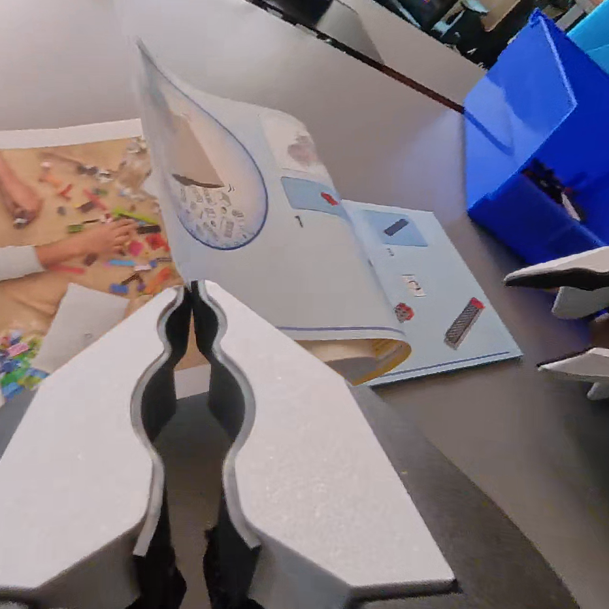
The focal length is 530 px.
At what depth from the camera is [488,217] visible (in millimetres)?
484

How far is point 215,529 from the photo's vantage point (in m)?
0.170

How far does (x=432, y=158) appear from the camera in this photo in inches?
20.36

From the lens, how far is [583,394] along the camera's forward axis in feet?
1.424

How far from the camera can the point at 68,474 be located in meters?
0.071

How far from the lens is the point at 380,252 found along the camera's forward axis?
1.163 feet

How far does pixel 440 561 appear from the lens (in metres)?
0.069

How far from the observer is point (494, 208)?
0.473 metres
